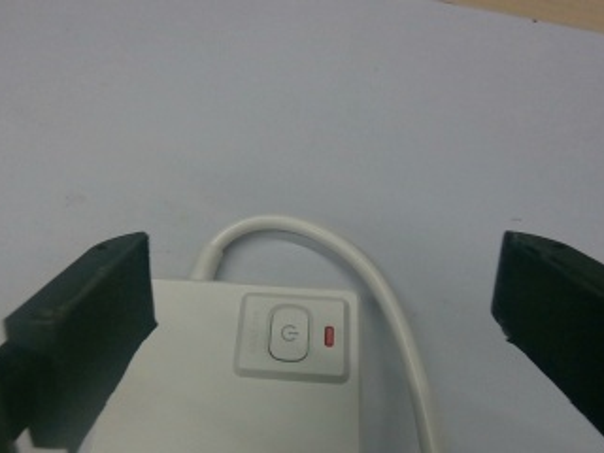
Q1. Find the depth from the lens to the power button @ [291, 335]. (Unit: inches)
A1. Depth: 5.4 in.

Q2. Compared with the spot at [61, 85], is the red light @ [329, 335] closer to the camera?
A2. Yep

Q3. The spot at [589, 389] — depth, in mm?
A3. The spot at [589, 389] sits about 72 mm away.

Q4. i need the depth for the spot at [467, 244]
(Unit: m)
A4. 0.185 m, roughly.

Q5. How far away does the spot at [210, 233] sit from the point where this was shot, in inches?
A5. Approximately 7.4 in.

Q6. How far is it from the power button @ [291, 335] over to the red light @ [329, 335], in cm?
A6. Best guess: 1.3 cm.

